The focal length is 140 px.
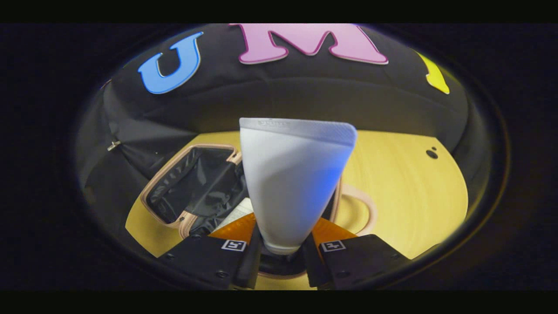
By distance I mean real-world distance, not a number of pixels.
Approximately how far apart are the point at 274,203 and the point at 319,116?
0.430 meters

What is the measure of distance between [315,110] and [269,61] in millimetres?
224

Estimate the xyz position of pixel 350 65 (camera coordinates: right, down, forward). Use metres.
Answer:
(0.185, -0.284, 0.248)

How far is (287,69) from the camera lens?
29.8cm

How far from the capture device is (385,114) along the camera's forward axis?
0.347 meters

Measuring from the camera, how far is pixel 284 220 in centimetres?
7.2

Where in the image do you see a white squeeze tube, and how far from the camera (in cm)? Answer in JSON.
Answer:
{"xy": [294, 187], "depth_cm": 5.8}

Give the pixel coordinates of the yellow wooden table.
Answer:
(405,192)

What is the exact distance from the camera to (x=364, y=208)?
22.0cm

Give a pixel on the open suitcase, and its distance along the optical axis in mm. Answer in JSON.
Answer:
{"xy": [192, 183], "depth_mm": 322}

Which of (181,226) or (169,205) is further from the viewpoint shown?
(169,205)

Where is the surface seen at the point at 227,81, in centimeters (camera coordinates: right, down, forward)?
(-16.6, -28.1, 34.6)

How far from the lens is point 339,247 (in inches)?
2.51

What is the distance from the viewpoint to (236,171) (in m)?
0.345

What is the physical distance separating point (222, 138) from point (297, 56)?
1.404 ft

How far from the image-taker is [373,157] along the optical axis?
31.8 cm

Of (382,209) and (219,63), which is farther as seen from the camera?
(219,63)

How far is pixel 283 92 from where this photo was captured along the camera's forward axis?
0.364 metres

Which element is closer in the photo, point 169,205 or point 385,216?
point 385,216

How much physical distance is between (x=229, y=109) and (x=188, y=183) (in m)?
0.312
